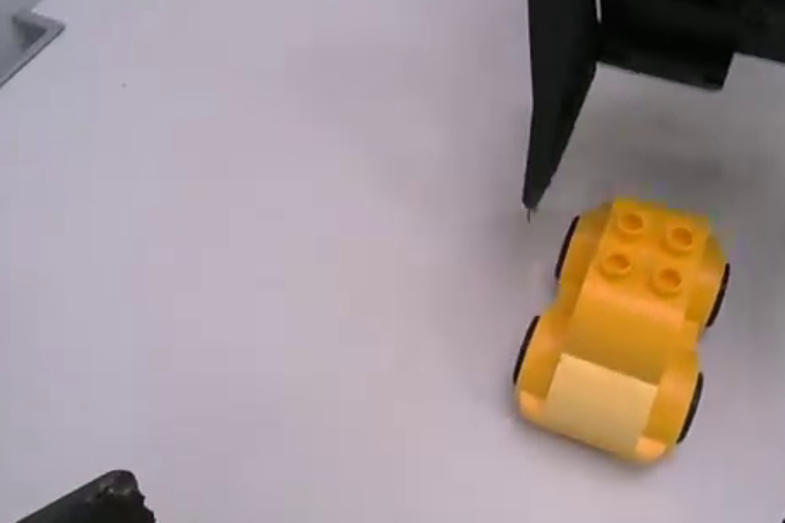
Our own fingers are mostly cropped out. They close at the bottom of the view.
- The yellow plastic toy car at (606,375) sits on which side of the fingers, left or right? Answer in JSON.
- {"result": "right"}
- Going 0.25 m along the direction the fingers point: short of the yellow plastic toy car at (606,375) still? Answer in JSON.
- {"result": false}
